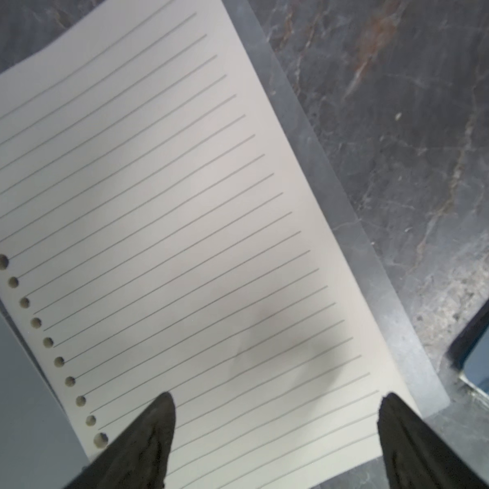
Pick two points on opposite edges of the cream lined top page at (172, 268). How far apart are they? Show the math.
Physical size ~ 14.7 cm
Endpoints: (31, 349), (309, 190)
Size in pixels = sqrt((309 - 31)**2 + (349 - 190)**2) = 320 px
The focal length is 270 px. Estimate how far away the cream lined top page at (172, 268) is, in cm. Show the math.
Depth = focal length * physical size / size in pixels = 270 * 14.7 / 320 = 12.4 cm
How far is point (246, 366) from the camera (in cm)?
12.3
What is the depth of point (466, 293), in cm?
11.5
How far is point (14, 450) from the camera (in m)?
0.136
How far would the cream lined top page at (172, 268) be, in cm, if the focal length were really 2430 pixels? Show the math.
Depth = focal length * physical size / size in pixels = 2430 * 14.7 / 320 = 111.6 cm
